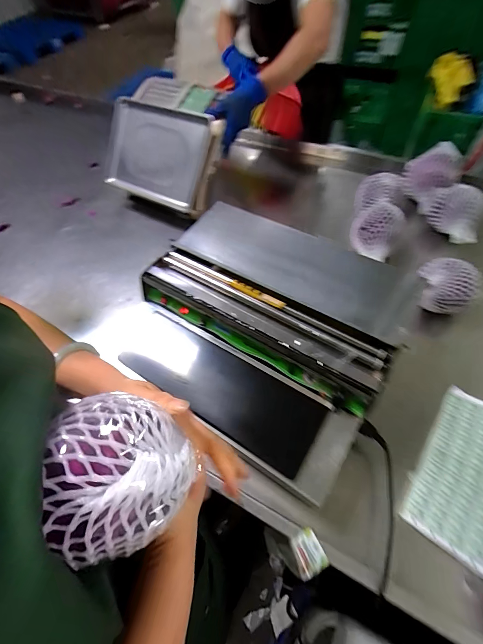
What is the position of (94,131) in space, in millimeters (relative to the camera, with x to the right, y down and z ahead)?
(-556, -721, 1157)

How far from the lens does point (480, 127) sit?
1.127m

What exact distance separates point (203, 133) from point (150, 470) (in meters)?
0.818

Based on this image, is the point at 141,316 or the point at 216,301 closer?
the point at 216,301

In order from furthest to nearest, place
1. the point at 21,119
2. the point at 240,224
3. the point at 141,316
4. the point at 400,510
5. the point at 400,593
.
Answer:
the point at 21,119, the point at 141,316, the point at 240,224, the point at 400,510, the point at 400,593

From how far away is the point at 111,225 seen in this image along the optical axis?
3.054ft

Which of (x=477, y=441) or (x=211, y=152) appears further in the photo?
(x=211, y=152)

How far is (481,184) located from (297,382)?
812 mm

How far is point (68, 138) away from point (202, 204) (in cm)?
72.5

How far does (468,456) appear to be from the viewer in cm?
53.4

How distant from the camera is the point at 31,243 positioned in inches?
37.45

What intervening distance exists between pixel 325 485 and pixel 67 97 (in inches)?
63.54

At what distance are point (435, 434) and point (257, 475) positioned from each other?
336 millimetres

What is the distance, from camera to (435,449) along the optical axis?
0.545 meters

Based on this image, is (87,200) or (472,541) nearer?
(472,541)

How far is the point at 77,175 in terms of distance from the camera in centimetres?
106.9

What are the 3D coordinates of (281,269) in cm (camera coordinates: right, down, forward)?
(7.8, -10.3, 60.7)

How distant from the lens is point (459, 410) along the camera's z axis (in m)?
0.586

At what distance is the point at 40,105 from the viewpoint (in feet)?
4.174

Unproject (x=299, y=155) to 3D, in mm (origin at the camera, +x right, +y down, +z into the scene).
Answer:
(202, -576, 1059)

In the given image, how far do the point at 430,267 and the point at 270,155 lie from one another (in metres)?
0.696

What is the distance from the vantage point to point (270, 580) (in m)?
1.047

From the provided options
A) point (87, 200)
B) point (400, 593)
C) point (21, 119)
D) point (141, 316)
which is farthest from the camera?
point (21, 119)
